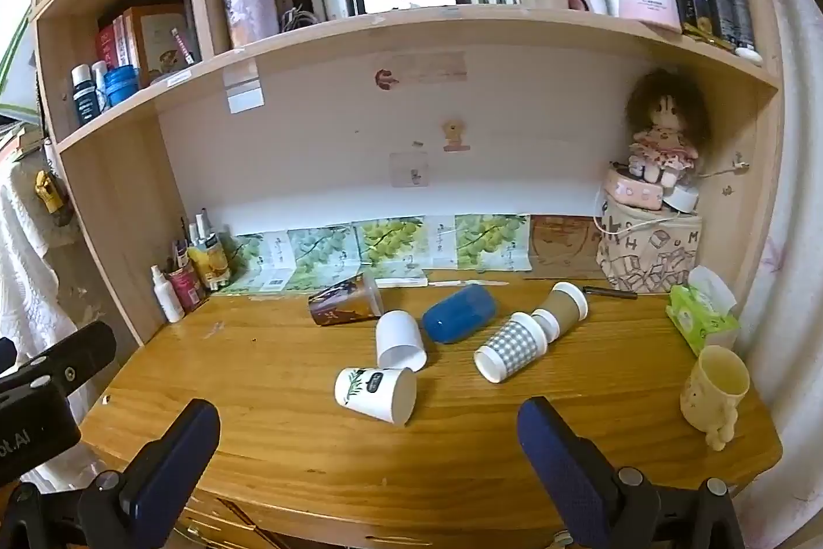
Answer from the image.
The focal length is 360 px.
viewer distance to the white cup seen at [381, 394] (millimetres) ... 397
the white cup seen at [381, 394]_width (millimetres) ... 58
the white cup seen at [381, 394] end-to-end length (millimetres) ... 100
